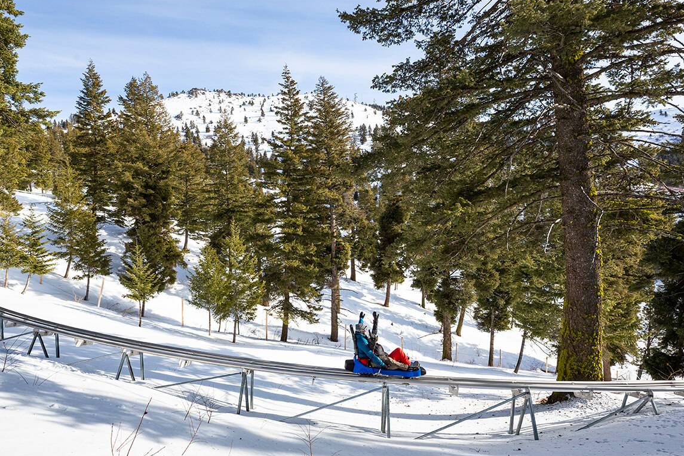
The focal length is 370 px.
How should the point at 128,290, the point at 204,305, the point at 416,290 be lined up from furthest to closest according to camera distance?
the point at 416,290
the point at 128,290
the point at 204,305

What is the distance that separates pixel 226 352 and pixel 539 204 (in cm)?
1379

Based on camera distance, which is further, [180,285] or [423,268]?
[180,285]

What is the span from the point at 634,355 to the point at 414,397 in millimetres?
19446

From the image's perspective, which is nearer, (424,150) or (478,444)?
(478,444)

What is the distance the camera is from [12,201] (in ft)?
104

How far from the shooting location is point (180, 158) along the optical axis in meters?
33.7

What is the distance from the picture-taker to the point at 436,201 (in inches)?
431

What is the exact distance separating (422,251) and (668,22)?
6.51 meters

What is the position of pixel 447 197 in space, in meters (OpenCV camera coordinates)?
(2.58, -0.74, 9.15)

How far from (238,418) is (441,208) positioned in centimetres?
625

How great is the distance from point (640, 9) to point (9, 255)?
3360 centimetres

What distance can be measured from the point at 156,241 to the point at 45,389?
2496 centimetres

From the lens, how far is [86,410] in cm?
538

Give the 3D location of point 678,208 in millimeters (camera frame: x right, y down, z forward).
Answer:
(7868, -442, 8694)

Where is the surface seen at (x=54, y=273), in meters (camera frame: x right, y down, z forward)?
(-23.70, 3.77, 31.02)

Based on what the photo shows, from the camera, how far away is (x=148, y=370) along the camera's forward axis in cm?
1063

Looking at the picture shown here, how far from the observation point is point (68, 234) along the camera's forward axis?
28317mm

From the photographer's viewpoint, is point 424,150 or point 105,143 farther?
point 105,143

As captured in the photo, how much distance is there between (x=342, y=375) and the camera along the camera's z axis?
7708 mm

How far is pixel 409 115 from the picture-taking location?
846 centimetres

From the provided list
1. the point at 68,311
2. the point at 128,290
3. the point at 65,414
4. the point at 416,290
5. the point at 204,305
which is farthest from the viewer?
the point at 416,290

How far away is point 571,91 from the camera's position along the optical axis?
313 inches
